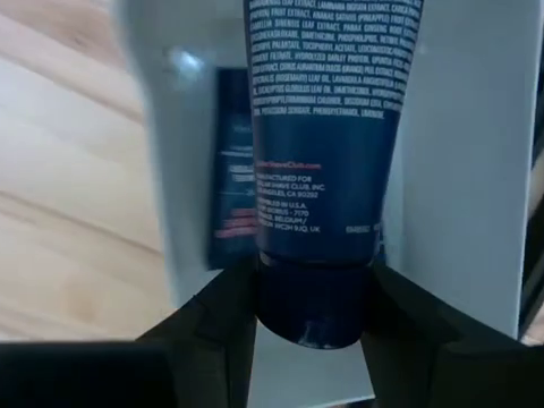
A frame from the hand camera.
From the look of it, the navy tube at [325, 147] is 0.069 m from the camera.
Point [86, 64] has a depth from the camera of 0.181 m.
Point [365, 227] sits 0.076 m from the camera.
